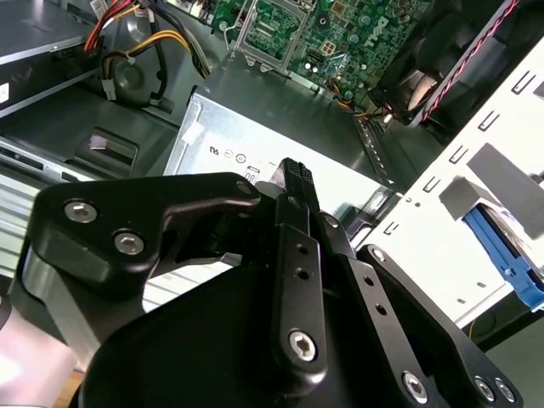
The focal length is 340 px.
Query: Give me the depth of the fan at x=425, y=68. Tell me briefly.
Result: The distance between the lens and the fan at x=425, y=68 is 0.212 m.
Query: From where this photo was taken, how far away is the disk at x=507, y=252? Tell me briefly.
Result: In this image, the depth of the disk at x=507, y=252 is roughly 0.302 m.
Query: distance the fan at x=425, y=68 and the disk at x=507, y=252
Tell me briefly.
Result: The distance separating the fan at x=425, y=68 and the disk at x=507, y=252 is roughly 0.197 m.
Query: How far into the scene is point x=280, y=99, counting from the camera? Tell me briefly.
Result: Seen from the camera, point x=280, y=99 lies at a depth of 0.258 m.
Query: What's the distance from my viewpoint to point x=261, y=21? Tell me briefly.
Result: Point x=261, y=21 lies at roughly 0.289 m from the camera.
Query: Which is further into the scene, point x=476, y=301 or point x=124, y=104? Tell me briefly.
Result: Seen from the camera, of point x=476, y=301 and point x=124, y=104 the further one is point x=476, y=301.
